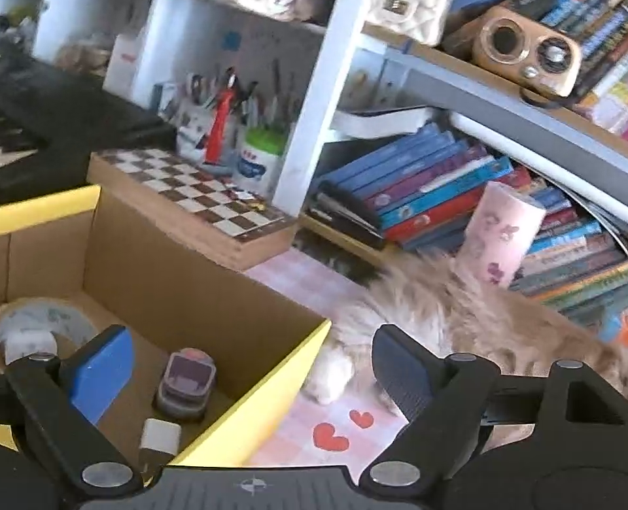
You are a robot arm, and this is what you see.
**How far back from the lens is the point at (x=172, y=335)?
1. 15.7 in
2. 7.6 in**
1

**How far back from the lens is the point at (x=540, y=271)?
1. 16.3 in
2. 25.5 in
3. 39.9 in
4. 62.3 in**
2

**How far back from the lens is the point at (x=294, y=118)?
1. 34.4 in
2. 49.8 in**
1

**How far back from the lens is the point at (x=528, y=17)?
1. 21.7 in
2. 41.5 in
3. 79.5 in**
1

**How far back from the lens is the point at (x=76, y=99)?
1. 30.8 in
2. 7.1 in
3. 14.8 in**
1

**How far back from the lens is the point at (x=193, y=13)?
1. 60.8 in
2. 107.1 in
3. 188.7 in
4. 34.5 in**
4

